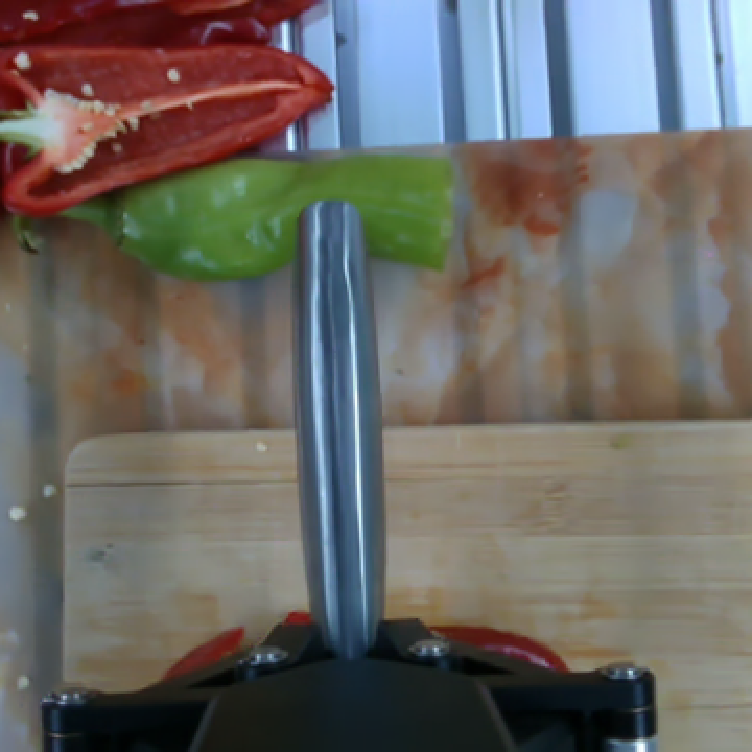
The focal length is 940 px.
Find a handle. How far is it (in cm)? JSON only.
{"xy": [341, 491], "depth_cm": 15.6}
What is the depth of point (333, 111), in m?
0.364
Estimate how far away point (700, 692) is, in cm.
32.3
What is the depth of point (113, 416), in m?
0.358
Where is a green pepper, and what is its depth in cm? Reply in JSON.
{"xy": [203, 222], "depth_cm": 33.3}
